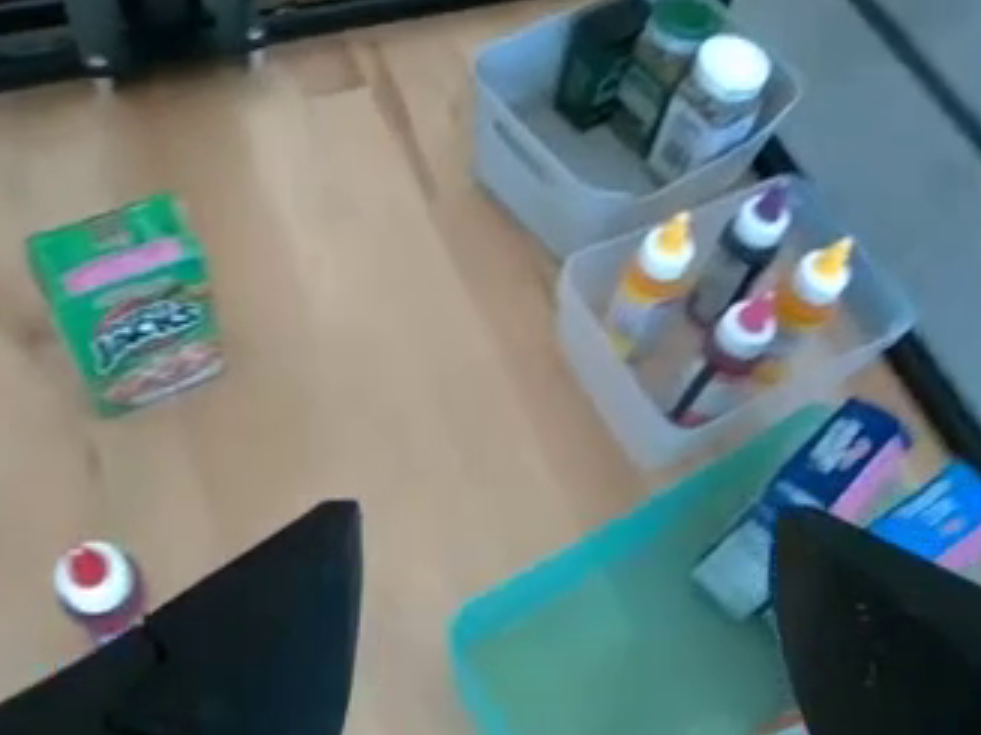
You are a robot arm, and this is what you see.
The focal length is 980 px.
| the green tray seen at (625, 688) relative offset (hand frame) | 6.2 cm right / 27.1 cm down / 32.1 cm forward |
